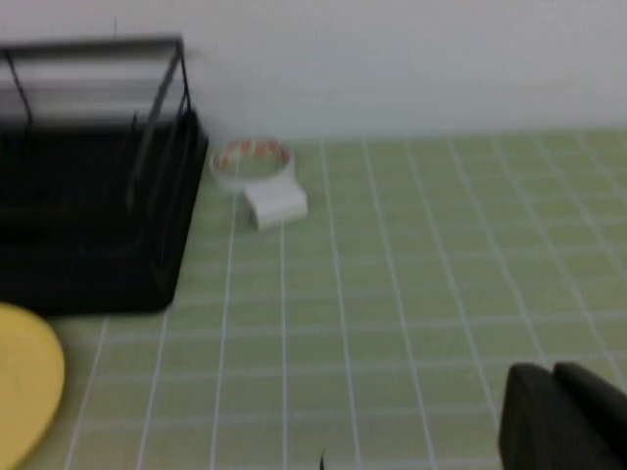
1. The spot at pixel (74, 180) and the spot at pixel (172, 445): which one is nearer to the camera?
The spot at pixel (172, 445), by the look of it.
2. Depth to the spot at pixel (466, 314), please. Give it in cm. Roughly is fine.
49 cm.
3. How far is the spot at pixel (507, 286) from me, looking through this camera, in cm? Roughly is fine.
51 cm.
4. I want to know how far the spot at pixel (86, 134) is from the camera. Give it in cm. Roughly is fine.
The spot at pixel (86, 134) sits about 69 cm away.
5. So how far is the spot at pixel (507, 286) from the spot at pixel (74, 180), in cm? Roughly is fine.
It comes to 44 cm.
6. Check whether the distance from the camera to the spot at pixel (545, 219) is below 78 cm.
Yes
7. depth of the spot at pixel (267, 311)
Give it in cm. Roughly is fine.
Maybe 50 cm.
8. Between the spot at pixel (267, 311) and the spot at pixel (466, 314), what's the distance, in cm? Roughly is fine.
The distance is about 16 cm.
